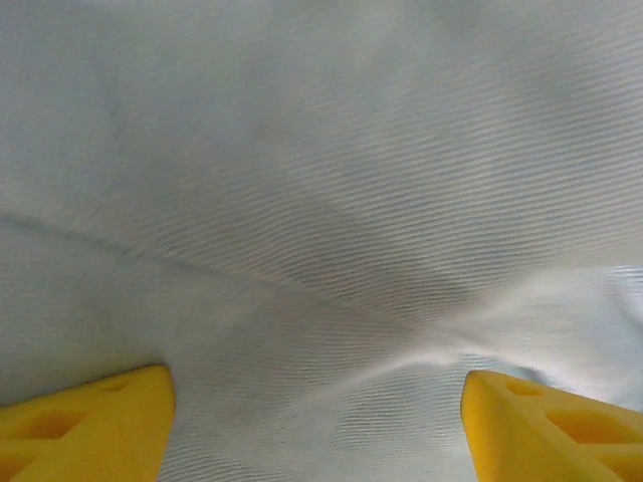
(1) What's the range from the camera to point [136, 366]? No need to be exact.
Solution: 94 millimeters, roughly.
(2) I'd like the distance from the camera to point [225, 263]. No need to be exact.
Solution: Point [225, 263] sits about 92 millimeters away.
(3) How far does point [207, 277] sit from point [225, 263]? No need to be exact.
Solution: About 6 millimeters.
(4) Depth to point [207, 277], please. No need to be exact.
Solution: Maybe 93 millimeters.
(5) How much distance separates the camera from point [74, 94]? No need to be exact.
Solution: Close to 76 millimeters.
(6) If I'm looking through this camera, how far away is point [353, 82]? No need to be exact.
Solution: Depth: 90 millimeters.
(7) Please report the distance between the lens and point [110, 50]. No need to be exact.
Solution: Maybe 76 millimeters.
